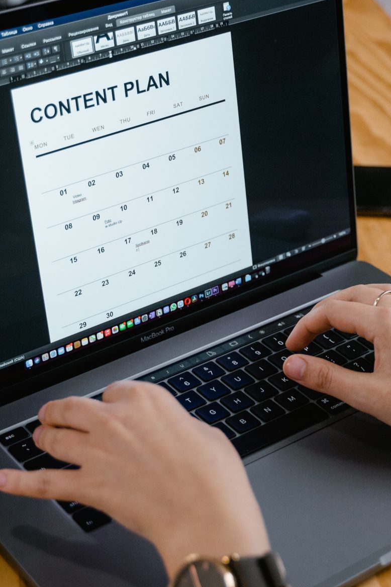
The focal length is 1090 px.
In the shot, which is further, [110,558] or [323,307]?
[323,307]

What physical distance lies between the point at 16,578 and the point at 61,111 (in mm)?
287

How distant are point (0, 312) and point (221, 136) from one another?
0.65 ft

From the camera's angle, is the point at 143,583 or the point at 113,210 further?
the point at 113,210

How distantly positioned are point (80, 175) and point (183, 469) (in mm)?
212

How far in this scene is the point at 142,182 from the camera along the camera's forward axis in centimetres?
75

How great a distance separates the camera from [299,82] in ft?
2.65

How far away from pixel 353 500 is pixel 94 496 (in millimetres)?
160

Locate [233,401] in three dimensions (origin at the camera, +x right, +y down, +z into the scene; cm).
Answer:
(3, 7, 75)

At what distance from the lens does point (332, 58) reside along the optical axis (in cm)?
83

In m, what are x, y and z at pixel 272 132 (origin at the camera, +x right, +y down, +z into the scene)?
(0.06, -0.12, 0.80)

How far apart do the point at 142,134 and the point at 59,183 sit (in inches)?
2.7

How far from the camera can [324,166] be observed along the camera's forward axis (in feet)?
2.77

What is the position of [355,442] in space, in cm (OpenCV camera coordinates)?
(11, 10, 72)

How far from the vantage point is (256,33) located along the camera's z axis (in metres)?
0.77

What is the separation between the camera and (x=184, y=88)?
75 centimetres

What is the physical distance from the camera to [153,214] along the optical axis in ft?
2.50

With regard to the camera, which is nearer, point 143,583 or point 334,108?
point 143,583

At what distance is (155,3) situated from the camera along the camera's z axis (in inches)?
28.3

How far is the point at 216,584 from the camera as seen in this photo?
0.58 metres

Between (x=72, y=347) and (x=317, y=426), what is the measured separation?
0.58 ft
